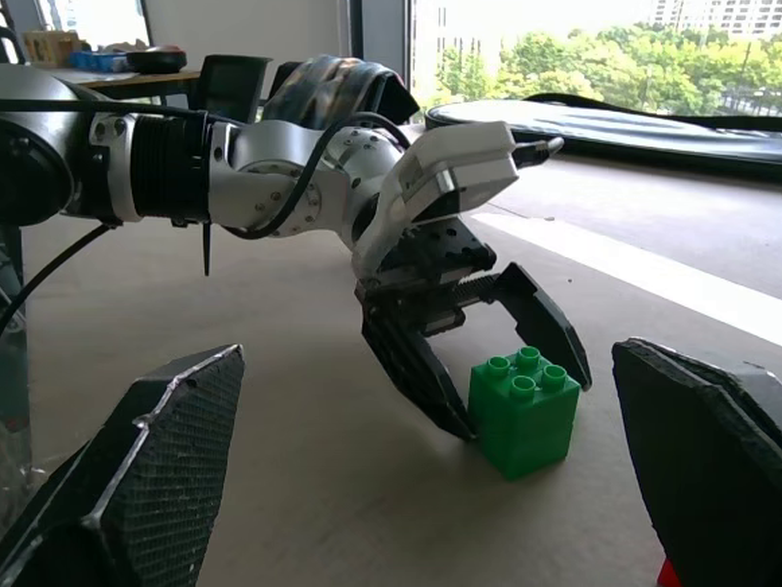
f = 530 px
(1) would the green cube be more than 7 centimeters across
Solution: no
